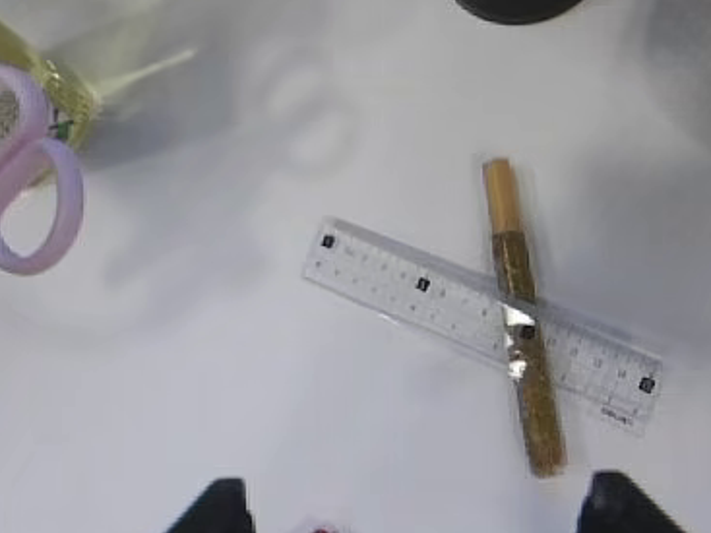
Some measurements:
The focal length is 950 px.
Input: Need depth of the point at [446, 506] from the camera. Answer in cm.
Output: Around 37.3 centimeters.
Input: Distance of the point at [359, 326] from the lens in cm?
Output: Around 40.3 centimeters.
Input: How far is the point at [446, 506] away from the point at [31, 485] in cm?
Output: Around 18.9 centimeters.
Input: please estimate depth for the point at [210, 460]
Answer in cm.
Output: Around 40.9 centimeters.
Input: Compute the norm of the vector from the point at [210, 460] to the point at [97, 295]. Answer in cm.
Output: Around 9.6 centimeters.
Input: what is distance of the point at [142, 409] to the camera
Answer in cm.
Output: Around 42.5 centimeters.
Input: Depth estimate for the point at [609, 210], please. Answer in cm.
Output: Around 38.2 centimeters.
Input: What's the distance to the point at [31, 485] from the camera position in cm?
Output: Around 43.3 centimeters.
